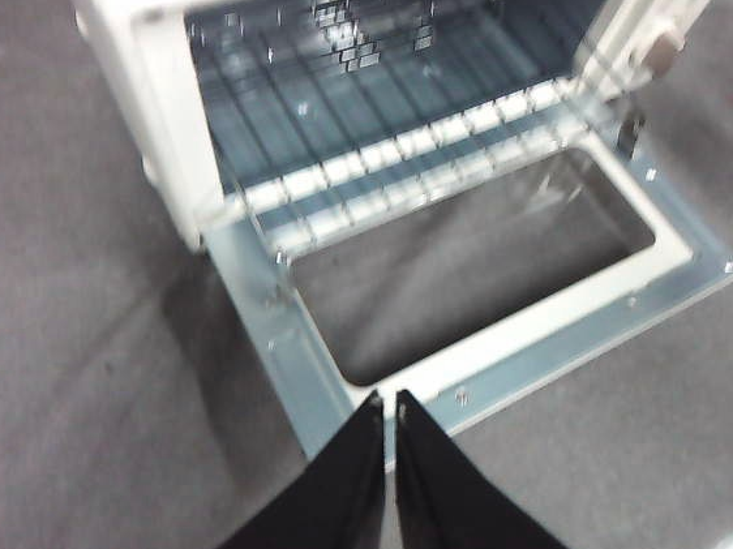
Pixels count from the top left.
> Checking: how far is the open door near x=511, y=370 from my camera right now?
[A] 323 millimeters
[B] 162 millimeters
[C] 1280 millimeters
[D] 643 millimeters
[A]
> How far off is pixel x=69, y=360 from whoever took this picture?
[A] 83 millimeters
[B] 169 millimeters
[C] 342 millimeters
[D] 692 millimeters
[C]
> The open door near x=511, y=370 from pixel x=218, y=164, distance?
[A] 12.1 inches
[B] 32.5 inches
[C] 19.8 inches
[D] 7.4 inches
[D]
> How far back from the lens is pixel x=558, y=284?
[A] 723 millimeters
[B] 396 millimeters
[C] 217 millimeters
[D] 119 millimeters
[B]
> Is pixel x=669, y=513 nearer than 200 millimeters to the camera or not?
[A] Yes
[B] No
[B]
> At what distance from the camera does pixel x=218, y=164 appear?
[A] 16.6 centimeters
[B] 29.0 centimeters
[B]
